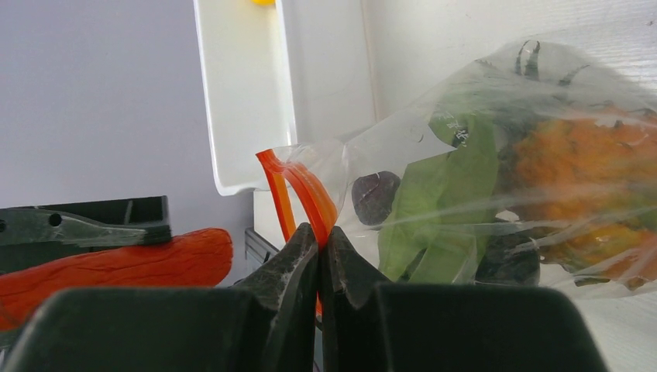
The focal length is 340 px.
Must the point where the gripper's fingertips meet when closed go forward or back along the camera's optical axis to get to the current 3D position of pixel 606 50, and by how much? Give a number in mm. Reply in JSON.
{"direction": "forward", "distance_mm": 89}

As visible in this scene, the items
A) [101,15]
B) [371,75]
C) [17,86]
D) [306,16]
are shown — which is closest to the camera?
[306,16]

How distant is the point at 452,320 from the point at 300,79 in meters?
0.361

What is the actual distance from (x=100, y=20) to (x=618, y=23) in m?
0.789

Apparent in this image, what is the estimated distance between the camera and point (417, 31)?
37.0 cm

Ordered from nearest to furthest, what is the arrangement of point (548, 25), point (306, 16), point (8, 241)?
point (8, 241)
point (548, 25)
point (306, 16)

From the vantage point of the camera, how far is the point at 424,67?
368mm

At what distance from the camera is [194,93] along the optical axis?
0.746 meters

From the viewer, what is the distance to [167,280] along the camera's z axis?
7.01 inches

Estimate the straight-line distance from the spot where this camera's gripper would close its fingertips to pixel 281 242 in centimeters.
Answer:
60.1

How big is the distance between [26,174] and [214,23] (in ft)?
1.490

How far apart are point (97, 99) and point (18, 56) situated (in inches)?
5.09

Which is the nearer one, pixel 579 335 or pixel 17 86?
pixel 579 335

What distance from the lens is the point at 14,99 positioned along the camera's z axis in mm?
591

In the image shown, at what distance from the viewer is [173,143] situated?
2.410ft

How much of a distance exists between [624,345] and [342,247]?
0.278 meters

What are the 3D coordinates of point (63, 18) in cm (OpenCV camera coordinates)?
(-49.3, -29.7, 60.6)

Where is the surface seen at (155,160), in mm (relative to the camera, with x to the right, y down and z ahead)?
(-379, -43, 719)

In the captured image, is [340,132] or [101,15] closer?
[340,132]

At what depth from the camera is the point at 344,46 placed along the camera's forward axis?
16.21 inches

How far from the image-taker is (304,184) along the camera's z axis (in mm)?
143

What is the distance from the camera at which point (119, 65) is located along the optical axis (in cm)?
66.4

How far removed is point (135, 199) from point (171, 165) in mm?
551

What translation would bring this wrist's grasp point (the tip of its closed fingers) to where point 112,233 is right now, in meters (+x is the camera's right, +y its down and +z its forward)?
(-0.120, 0.012, 0.037)

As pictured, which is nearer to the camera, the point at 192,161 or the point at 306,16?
the point at 306,16

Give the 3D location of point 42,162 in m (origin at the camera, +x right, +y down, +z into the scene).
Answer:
(-0.543, -0.034, 0.619)

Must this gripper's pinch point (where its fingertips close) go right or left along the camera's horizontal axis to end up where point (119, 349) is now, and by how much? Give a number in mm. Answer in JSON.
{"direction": "left", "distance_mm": 17}
